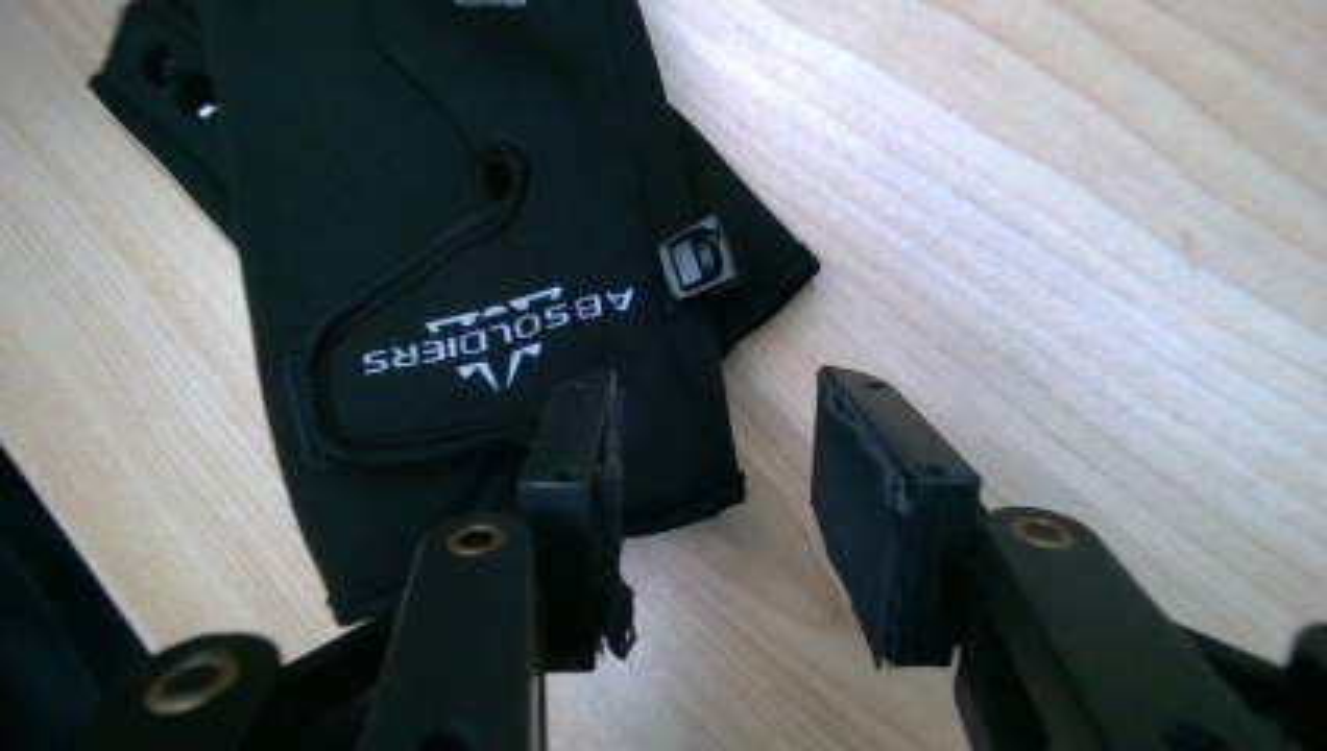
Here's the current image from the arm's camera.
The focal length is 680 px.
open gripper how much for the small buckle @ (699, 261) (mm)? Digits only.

12

